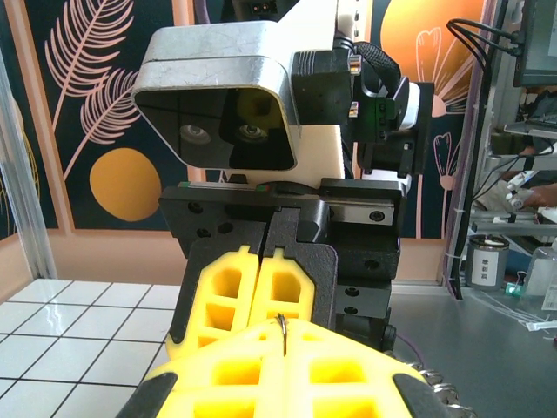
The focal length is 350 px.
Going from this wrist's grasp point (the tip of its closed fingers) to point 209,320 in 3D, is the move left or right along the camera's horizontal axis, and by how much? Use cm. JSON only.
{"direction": "left", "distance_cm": 2.4}

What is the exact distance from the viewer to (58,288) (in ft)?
2.629

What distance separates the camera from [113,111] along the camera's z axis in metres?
0.761

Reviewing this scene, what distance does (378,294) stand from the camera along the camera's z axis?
0.156 m

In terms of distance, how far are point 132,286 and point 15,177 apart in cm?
37.8

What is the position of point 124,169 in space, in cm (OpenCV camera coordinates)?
(-35.7, -9.8, 80.5)

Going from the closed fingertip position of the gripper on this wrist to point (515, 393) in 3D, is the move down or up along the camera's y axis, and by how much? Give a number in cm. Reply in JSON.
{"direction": "down", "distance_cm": 24.6}

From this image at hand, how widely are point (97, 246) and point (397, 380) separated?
945mm

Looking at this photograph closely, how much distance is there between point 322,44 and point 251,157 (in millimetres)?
40

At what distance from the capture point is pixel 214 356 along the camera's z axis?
0.071 m

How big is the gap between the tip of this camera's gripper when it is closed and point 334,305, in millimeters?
28

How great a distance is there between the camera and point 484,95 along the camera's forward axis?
65.0cm

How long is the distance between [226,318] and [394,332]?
0.430 m

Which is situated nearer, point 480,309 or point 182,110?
point 182,110

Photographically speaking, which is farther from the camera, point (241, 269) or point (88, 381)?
point (88, 381)

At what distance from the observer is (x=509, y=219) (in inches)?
46.22

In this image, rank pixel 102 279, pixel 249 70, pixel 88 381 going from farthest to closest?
1. pixel 102 279
2. pixel 88 381
3. pixel 249 70

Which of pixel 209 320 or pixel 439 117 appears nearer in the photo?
pixel 209 320

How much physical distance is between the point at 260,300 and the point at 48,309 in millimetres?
798

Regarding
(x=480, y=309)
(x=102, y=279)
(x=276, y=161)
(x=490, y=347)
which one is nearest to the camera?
(x=276, y=161)

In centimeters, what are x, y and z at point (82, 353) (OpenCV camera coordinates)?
(-34.5, 25.2, 60.4)

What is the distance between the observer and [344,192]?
0.142 metres

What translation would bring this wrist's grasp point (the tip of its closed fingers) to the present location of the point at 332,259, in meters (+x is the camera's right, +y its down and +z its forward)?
(0.017, -0.018, 0.023)

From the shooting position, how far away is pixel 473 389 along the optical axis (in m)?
0.531

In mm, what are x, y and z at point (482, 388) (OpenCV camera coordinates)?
(322, 278, 533)

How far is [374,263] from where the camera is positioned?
0.152 meters

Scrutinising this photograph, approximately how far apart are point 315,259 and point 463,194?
717 mm
